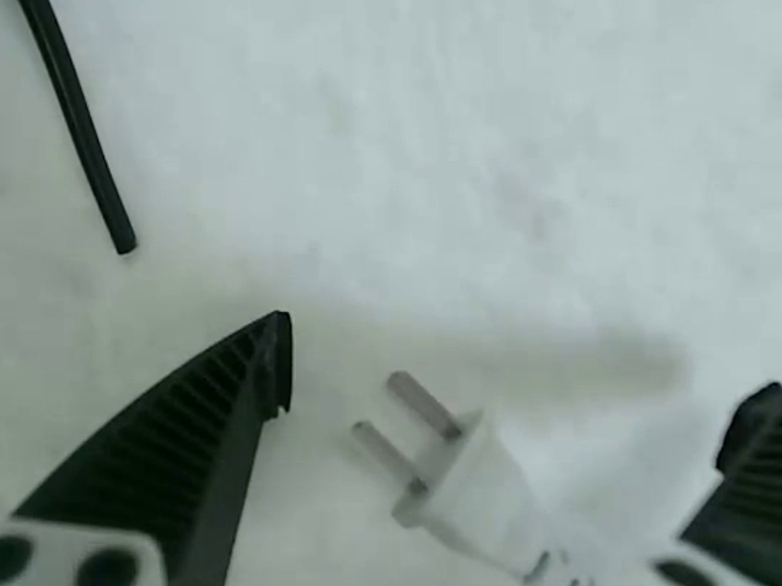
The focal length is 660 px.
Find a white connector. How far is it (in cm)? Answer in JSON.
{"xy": [469, 493], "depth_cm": 10.9}
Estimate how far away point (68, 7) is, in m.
0.12
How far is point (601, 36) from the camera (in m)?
0.11
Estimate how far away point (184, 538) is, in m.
0.08
